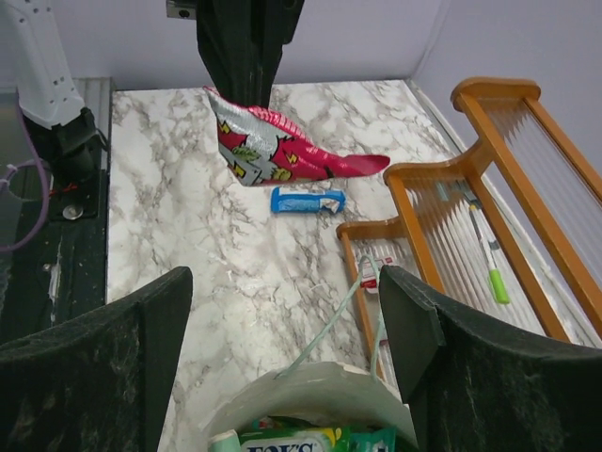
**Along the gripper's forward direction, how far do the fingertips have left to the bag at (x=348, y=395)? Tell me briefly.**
About 13 millimetres, forward only.

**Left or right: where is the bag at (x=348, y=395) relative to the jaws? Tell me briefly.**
The answer is right.

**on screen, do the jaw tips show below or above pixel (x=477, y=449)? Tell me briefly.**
The jaw tips appear above pixel (x=477, y=449) in the frame.

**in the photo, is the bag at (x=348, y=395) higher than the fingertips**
No.

